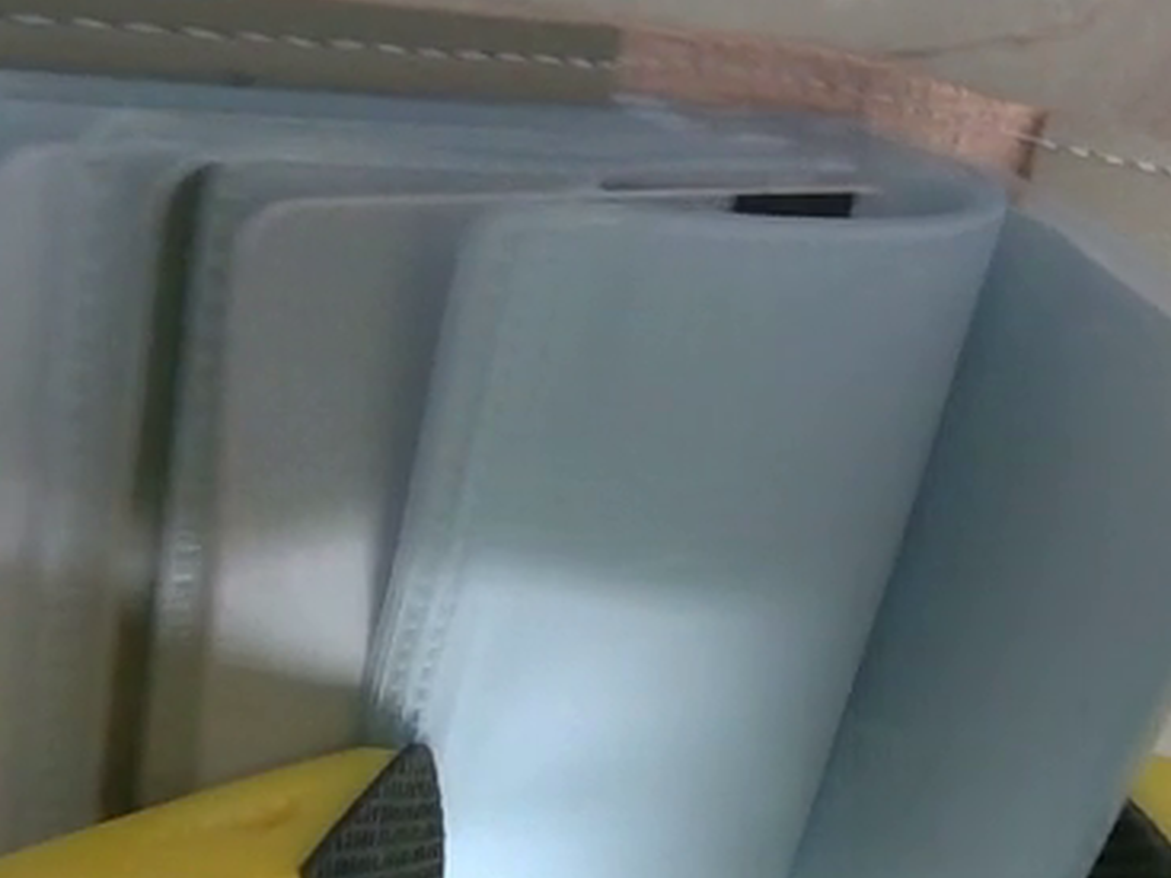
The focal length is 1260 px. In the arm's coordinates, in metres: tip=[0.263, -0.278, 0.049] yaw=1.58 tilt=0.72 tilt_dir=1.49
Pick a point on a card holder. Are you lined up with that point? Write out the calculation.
Card holder: at (681, 416)
Spot straight below the gripper: (678, 754)
Offset right in the image ≈ 0.001 m
Offset up in the image ≈ 0.030 m
Image right, in the arm's axes = (cos(yaw), sin(yaw)) = (cos(1.58), sin(1.58)) = (-0.009, 1.000)
Image up, in the arm's axes = (-sin(yaw), cos(yaw)) = (-1.000, -0.009)
Move = offset right × image right + offset up × image up = 0.001 × (-0.009, 1.000) + 0.030 × (-1.000, -0.009) = (-0.030, 0.001) m
Target = tip + move = (0.263, -0.278) + (-0.030, 0.001) = (0.233, -0.277) m
Length of the move = √((-0.030)² + 0.001²) = 0.030 m
Lined up (within 0.02 m)? 0.030 ≥ 0.02, so no
